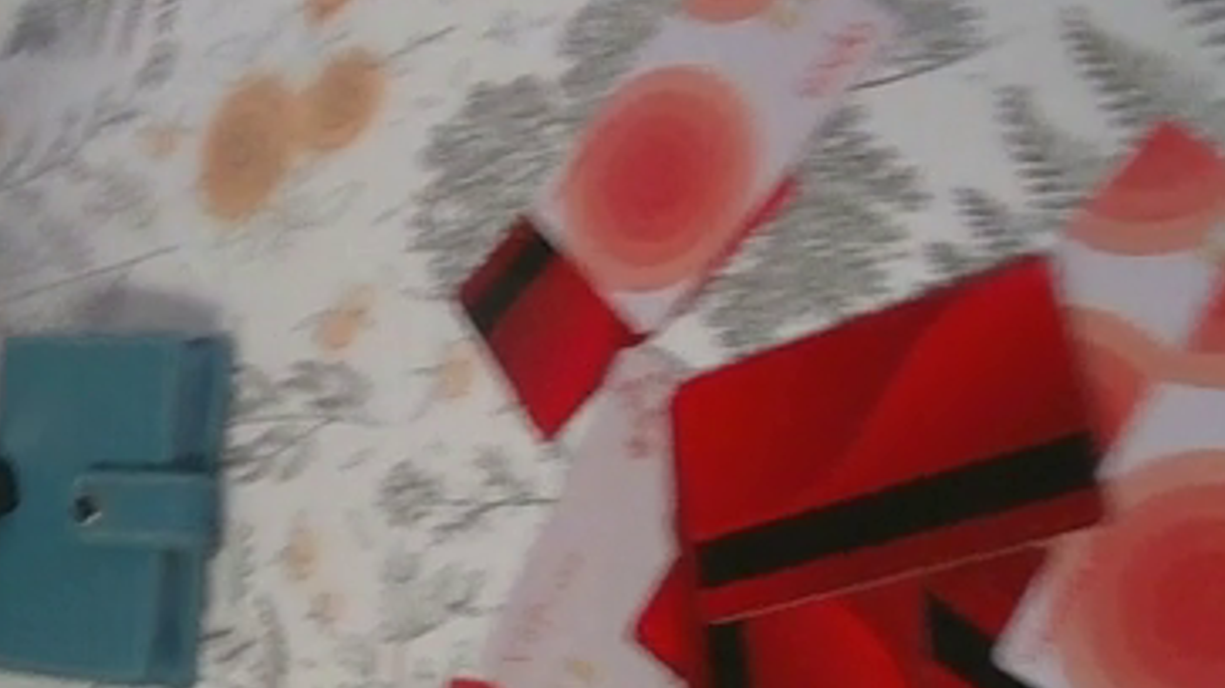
Determine the physical width of the red card located at <889, 453>. Answer in cm. No need to be exact. roughly 5 cm
What's the camera's distance to the red card located at <889, 453>, in cm? No need to be exact. The camera is 29 cm from the red card located at <889, 453>.
How much does the red card located at <889, 453> measure along its longest side, in cm? No need to be exact. 9 cm, roughly.
